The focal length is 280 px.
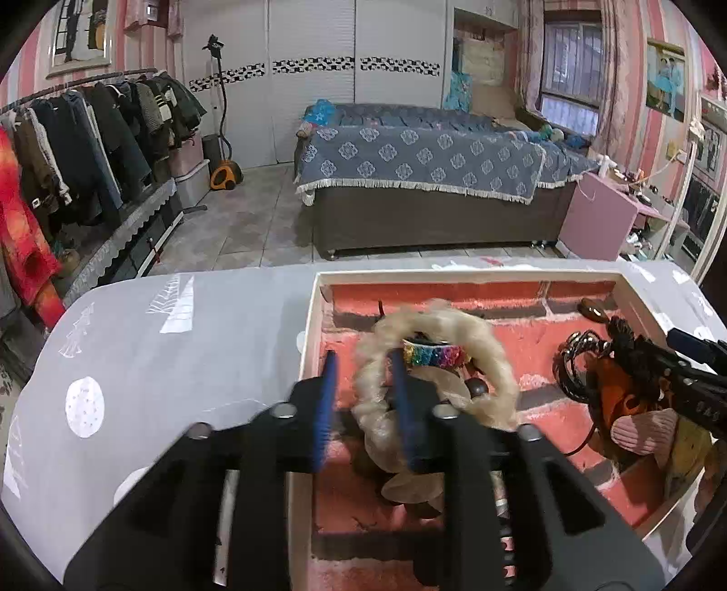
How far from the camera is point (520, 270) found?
0.220m

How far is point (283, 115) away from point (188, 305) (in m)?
3.164

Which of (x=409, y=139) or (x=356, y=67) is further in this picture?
(x=356, y=67)

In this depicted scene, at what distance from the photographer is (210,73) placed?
204.1cm

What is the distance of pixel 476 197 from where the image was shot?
1392 mm

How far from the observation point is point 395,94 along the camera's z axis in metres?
2.603

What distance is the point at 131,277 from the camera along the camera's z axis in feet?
4.215

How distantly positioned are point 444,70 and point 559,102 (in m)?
1.400

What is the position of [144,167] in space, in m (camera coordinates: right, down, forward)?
(-1.163, -0.648, 1.052)

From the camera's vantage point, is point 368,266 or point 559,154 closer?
point 368,266

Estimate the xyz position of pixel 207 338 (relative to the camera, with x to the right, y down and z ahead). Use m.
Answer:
(-0.124, 0.038, 0.197)

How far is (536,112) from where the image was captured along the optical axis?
7.522ft

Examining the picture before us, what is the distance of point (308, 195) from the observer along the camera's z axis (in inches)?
48.14

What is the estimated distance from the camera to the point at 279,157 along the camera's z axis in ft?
9.581

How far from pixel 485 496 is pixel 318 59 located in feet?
11.056

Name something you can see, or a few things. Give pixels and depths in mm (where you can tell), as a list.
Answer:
- white-rimmed tray (314,328): 186 mm
- cream braided ring (477,346)
- rainbow band (434,355)

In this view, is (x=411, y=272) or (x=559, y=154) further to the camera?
(x=559, y=154)

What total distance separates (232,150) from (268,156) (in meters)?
0.444
